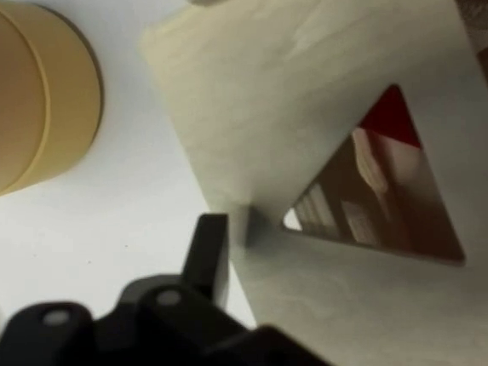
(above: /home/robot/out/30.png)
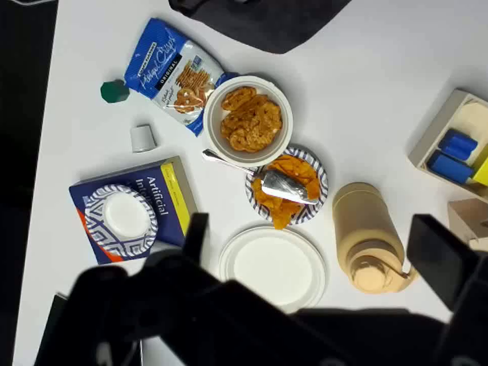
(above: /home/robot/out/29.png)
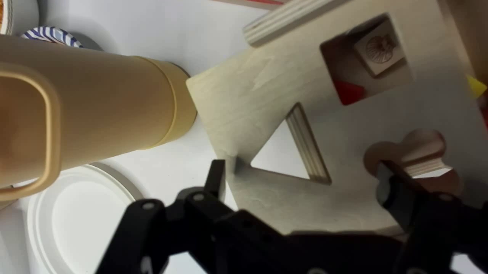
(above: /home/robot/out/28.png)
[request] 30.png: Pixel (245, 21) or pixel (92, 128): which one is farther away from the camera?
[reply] Pixel (92, 128) is further.
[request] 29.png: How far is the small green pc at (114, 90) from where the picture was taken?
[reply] That's 67.4cm.
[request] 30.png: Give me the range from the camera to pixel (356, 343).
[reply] Pixel (356, 343) sits about 17.4cm away.
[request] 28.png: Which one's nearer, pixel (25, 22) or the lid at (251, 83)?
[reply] Should be the lid at (251, 83).
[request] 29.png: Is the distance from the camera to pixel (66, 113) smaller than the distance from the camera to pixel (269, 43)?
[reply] no
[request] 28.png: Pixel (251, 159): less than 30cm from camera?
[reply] yes
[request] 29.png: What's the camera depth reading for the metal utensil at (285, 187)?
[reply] Looks like 68.7cm.
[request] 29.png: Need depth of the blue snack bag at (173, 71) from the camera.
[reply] It's 66.0cm away.
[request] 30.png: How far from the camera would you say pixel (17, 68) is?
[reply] 26.3cm or so.
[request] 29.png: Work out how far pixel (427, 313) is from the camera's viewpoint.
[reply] Depth: 75.7cm.
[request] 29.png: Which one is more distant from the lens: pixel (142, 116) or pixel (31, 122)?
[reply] Pixel (31, 122) is deeper.
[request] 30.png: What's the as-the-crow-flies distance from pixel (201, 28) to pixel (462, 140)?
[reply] I'd say 7.3cm.
